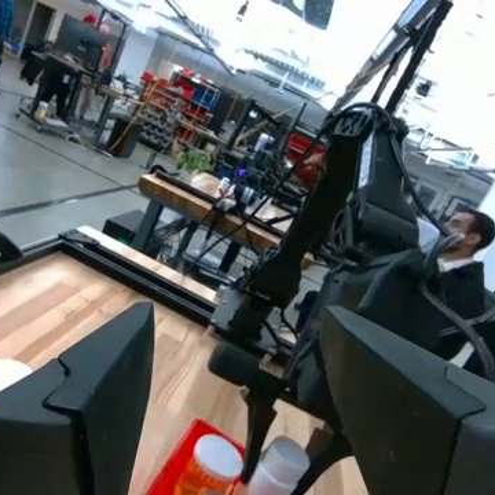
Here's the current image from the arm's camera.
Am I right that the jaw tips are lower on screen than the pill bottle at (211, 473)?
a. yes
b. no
b. no
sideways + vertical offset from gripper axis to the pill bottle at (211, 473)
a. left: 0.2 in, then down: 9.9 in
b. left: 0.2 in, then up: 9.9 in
a. left: 0.2 in, then down: 9.9 in
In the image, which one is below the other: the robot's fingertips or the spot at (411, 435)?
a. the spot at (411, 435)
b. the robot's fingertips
a. the spot at (411, 435)
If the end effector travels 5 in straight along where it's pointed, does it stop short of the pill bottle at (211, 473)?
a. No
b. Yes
b. Yes
